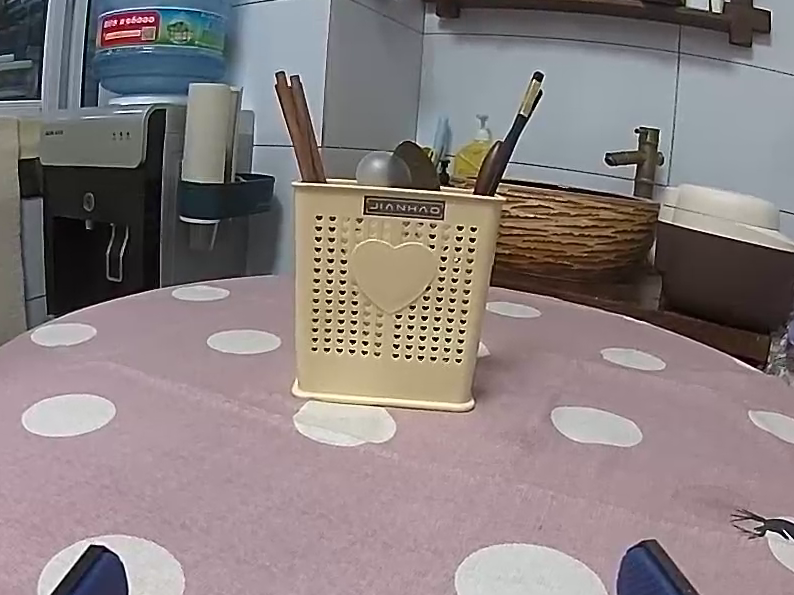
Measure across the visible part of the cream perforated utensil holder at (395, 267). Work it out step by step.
Physical span: about 13.0 cm
Opposite edges: (296, 288), (485, 303)
Span in the image = sqrt((485 - 296)^2 + (303 - 288)^2) = 190 px
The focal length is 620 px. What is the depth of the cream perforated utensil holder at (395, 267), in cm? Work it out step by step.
Distance from the camera = focal length * physical span / span in the image = 620 * 13.0 / 190 = 42.4 cm
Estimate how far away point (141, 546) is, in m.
0.27
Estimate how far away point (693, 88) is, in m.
1.05
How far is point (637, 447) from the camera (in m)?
0.40
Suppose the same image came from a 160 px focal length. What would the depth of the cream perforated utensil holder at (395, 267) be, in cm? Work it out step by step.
Distance from the camera = focal length * physical span / span in the image = 160 * 13.0 / 190 = 10.9 cm
